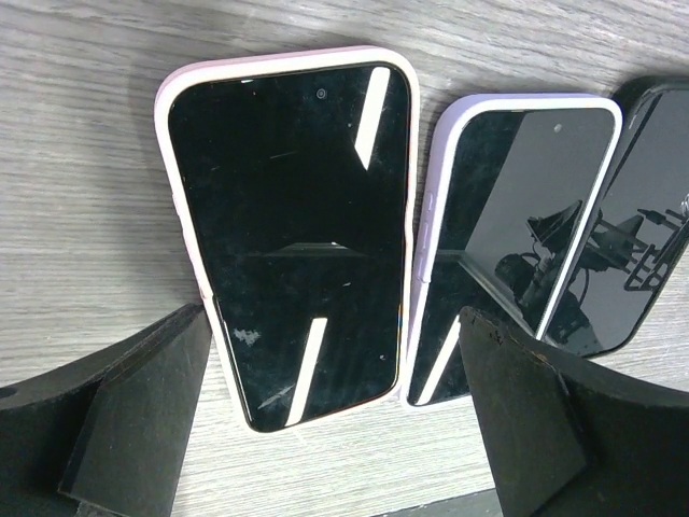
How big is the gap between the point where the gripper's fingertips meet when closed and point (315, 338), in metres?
0.020

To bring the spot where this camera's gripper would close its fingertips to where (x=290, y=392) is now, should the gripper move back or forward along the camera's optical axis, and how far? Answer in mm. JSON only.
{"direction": "forward", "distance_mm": 23}

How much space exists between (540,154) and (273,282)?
10.6 cm

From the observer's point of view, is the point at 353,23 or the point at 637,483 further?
the point at 353,23

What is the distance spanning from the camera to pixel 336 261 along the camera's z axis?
0.147m

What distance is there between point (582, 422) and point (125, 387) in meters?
0.089

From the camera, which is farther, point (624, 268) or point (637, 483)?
point (624, 268)

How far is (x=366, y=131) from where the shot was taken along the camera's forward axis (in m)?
0.127

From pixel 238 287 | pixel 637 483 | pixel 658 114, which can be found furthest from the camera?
pixel 658 114

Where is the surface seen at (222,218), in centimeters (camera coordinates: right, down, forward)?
(-3.7, -1.3, 12.6)

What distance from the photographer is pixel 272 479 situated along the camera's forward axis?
0.225 metres

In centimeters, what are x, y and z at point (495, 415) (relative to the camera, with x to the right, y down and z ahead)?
(4.1, 4.2, 11.5)

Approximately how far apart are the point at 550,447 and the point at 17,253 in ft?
0.490

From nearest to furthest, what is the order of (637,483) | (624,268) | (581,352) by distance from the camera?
1. (637,483)
2. (624,268)
3. (581,352)

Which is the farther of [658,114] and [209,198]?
[658,114]

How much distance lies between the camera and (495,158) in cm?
14.7

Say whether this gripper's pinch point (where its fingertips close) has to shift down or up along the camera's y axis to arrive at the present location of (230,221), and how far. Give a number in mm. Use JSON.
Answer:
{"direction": "up", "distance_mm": 30}

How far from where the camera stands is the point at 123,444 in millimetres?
87

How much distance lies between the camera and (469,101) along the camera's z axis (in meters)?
0.135

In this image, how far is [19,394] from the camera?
6.9cm

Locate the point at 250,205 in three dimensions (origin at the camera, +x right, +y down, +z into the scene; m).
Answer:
(-0.029, -0.017, 0.127)

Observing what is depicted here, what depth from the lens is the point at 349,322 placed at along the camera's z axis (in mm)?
165

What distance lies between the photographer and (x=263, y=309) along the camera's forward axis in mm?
148

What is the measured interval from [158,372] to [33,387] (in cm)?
3.1

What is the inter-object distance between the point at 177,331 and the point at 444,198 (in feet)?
0.316

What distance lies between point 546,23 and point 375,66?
0.065 metres

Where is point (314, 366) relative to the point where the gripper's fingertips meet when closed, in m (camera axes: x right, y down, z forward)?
(-0.009, 0.024, 0.021)
